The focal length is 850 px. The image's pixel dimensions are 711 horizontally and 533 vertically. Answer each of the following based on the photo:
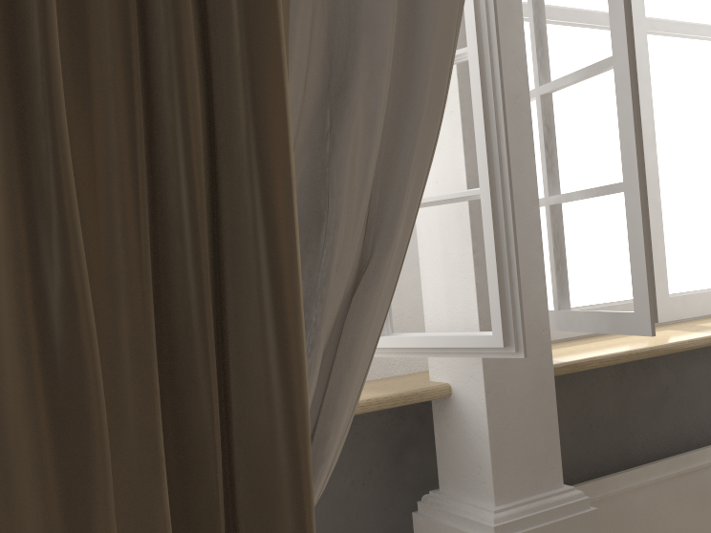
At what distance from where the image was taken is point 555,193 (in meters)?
2.09

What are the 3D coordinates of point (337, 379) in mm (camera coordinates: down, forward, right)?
(161, 1200, -25)

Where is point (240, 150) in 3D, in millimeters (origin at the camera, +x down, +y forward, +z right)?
(-143, 1053, -142)

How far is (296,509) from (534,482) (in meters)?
0.96

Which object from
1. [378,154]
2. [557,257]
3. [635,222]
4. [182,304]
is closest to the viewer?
[182,304]

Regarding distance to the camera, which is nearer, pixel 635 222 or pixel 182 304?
pixel 182 304

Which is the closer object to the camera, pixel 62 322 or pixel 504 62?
pixel 62 322

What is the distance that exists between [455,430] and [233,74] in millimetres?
1088

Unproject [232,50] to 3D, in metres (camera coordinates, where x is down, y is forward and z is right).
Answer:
(-0.27, 1.06, -0.15)

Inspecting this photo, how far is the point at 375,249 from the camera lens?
49.9 inches

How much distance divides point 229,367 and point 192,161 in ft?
0.85

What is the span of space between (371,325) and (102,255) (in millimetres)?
406

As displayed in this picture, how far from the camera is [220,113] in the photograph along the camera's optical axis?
1.07 meters

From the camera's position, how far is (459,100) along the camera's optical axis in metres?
1.79

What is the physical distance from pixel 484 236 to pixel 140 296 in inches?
30.3

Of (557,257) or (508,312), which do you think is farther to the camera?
(557,257)

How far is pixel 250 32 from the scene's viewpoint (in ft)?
3.42

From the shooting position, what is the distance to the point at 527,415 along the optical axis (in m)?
1.84

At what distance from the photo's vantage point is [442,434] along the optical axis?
1928mm

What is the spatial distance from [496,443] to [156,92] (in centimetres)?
109

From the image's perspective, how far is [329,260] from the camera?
1.18m

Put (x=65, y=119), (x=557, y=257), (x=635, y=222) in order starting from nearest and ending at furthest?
(x=65, y=119) → (x=635, y=222) → (x=557, y=257)

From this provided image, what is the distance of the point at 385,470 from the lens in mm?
2078
